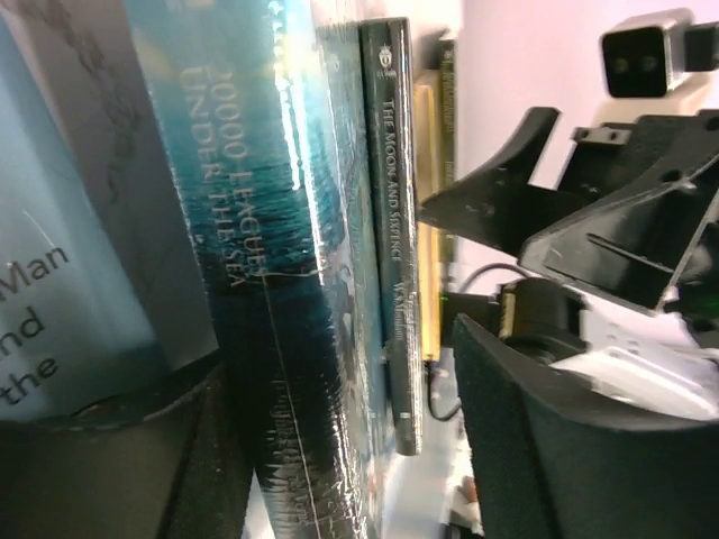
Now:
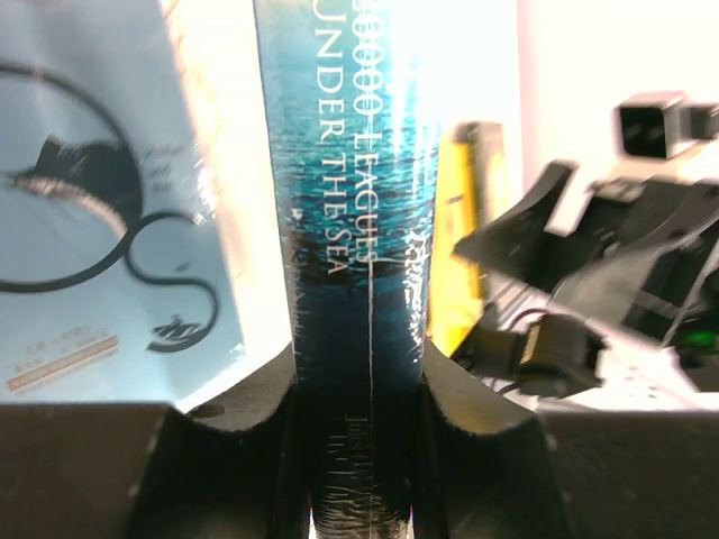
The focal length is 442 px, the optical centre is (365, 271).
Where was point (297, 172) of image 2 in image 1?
moved
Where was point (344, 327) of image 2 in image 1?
moved
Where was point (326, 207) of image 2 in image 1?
moved
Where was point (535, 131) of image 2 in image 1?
[474, 41]
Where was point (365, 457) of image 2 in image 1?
moved
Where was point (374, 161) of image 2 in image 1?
moved
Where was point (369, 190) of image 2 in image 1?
moved
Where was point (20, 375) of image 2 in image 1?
out of view
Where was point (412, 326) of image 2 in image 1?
moved
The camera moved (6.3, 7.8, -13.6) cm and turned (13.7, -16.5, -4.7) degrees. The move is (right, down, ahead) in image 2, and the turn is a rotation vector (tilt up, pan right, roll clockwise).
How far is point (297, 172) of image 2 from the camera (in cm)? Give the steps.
Same point in image 1: it moved, so can't triangulate
Depth by eye ≈ 6.6 cm
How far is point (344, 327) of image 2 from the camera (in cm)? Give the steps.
Same point in image 1: it moved, so can't triangulate
Depth by eye ≈ 7.7 cm
